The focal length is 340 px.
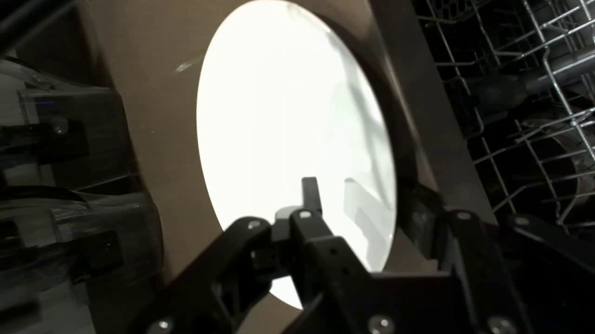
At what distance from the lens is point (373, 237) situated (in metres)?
0.176

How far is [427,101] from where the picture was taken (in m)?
0.169

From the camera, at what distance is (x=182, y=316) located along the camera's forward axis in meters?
0.080

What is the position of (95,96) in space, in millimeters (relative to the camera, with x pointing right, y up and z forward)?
(-312, 109, 520)

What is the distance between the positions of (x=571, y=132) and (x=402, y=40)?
30.5 cm

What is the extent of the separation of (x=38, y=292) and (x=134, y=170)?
210 mm

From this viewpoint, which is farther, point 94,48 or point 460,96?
point 94,48

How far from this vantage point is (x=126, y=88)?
0.515 meters

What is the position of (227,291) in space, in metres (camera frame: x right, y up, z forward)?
(-0.020, -0.034, 0.093)

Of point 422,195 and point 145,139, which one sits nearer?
point 422,195

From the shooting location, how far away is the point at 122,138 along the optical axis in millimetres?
551

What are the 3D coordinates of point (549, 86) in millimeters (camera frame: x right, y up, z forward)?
(262, 86, 358)

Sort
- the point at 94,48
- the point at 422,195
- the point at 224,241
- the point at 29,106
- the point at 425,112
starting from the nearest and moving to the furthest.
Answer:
the point at 224,241 → the point at 422,195 → the point at 425,112 → the point at 29,106 → the point at 94,48

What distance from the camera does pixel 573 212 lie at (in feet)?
1.248

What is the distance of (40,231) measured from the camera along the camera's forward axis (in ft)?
1.433

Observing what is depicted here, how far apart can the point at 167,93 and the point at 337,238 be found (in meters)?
0.358

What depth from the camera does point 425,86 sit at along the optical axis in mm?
170

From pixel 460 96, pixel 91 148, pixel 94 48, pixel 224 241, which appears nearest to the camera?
pixel 224 241

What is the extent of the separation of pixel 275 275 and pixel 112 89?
0.544 meters

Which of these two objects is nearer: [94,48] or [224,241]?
[224,241]

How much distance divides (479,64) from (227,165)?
1.115 feet

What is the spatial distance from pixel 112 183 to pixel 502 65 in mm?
600

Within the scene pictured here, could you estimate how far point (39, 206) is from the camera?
0.425m
